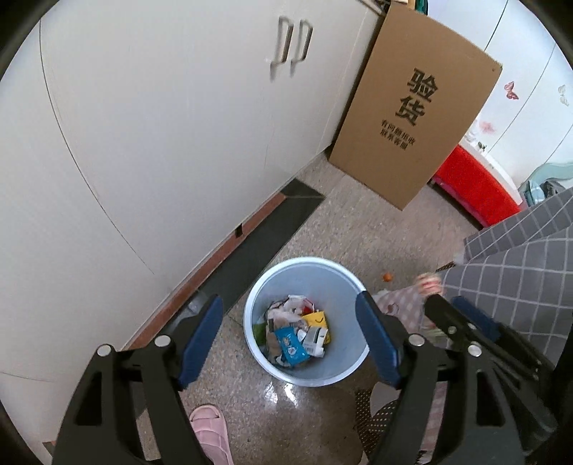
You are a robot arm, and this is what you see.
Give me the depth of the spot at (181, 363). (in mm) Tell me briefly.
In camera coordinates, the spot at (181, 363) has a depth of 61 mm.
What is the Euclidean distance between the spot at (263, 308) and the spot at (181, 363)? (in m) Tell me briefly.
Between the spot at (263, 308) and the spot at (181, 363), the distance is 0.483 m.
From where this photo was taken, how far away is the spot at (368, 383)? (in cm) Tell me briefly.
Relative to the camera, the spot at (368, 383) sits at a depth of 55.4 cm.
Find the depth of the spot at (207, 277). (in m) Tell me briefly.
The spot at (207, 277) appears at a camera distance of 0.645 m.
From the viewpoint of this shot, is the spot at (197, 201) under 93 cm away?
yes
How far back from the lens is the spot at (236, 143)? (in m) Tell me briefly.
From the viewpoint of this photo, the spot at (236, 143) is 0.395 m away.
